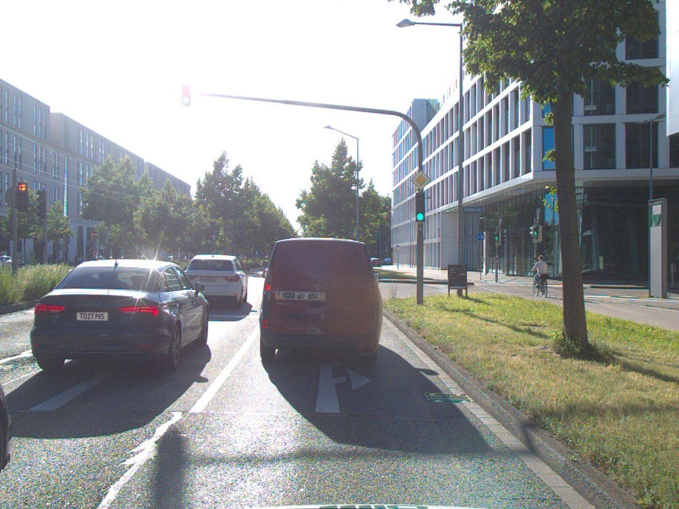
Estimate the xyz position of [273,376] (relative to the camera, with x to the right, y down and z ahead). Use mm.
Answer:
(-861, 1501, 8865)

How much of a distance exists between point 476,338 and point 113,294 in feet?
20.0

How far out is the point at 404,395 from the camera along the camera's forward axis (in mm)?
7899

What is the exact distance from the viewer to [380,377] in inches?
350

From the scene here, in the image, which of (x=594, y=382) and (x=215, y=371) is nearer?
(x=594, y=382)

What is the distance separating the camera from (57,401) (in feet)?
23.3

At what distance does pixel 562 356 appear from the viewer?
9823mm

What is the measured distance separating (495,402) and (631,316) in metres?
15.0

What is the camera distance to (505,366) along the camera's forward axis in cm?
873

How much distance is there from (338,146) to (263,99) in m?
45.4

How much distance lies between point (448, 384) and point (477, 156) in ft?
181

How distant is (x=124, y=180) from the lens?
73.9m

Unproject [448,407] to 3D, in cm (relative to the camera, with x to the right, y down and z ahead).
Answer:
(116, 155, 728)

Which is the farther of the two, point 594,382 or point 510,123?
point 510,123

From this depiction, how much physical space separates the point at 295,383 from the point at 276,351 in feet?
6.15

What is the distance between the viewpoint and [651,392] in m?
7.39

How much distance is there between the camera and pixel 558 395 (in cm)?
694

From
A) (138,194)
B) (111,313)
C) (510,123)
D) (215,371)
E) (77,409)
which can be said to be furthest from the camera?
(138,194)

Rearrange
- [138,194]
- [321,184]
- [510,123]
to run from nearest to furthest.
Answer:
[510,123]
[321,184]
[138,194]

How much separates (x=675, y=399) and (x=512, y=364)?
2332 millimetres

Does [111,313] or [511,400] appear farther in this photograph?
[111,313]

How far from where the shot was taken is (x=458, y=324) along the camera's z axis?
45.9 feet

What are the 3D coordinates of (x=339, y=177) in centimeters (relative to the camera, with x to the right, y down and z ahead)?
(-4, -696, 6442)
